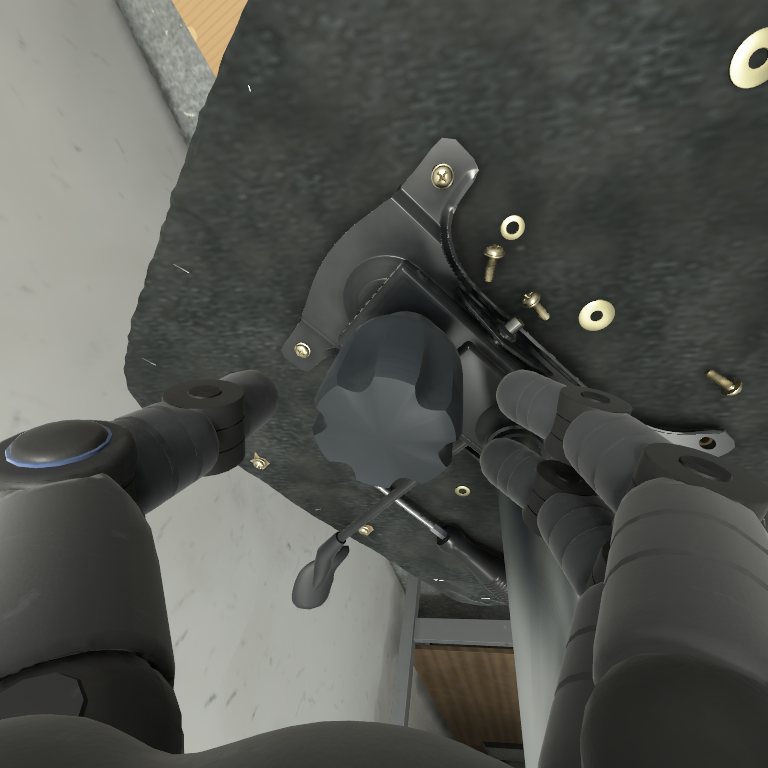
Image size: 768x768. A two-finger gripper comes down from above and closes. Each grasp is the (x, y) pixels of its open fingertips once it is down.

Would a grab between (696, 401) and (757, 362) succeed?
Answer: Yes

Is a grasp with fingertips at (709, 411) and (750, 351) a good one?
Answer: Yes

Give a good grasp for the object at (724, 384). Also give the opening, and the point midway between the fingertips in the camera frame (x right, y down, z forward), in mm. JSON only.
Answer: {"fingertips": [[691, 361], [747, 391]], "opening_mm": 46, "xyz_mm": [221, -5, 248]}

